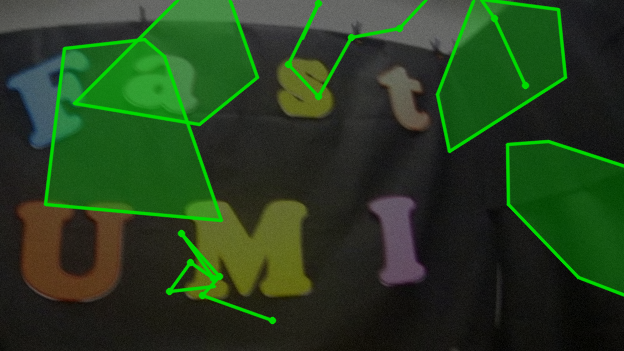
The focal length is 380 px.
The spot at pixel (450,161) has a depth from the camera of 129.9 cm.
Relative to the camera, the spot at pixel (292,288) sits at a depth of 96.7 cm.
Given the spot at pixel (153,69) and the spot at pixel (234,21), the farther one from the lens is the spot at pixel (234,21).
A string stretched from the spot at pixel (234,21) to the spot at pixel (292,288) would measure 108.2 cm.
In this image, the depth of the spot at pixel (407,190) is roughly 116.3 cm.
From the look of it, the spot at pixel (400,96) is 130.4 cm from the camera.
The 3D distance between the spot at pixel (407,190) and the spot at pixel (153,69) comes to 91.0 cm.
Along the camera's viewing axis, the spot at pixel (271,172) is 108.4 cm out.
